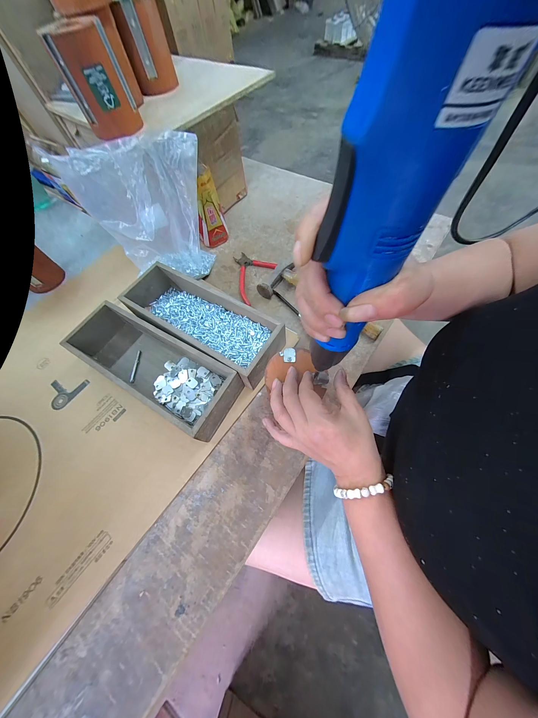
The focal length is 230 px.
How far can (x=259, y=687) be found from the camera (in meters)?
0.691

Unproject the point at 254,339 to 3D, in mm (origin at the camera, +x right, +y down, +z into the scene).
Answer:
(-23, -32, 365)

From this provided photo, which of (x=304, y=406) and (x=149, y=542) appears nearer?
(x=304, y=406)

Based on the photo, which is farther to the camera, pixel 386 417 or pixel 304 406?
pixel 386 417

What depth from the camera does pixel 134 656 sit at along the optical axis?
0.255 m

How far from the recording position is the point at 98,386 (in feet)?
1.288

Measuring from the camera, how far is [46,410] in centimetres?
38.1

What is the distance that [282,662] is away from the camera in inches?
27.02

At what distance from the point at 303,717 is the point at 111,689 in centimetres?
81.4

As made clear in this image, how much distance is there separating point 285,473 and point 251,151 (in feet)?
8.186

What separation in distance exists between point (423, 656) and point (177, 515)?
27.9cm

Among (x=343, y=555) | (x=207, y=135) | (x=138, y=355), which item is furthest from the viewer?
(x=207, y=135)

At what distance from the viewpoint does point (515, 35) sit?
5.6 cm

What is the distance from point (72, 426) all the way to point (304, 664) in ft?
3.203

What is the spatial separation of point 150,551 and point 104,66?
65.2cm

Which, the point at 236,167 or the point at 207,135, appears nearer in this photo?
the point at 207,135

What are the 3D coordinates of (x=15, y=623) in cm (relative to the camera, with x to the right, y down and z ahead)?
(-29.6, 30.9, 26.6)

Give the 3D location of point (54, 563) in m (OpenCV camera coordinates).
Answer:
(-0.271, 0.258, 0.287)

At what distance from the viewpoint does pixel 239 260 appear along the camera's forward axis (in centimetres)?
49.6

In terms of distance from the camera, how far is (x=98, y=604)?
27.8 cm

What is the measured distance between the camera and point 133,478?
32.4 centimetres

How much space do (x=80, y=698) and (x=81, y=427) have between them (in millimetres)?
298

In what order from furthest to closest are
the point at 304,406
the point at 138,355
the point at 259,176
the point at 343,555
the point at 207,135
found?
1. the point at 259,176
2. the point at 207,135
3. the point at 138,355
4. the point at 343,555
5. the point at 304,406
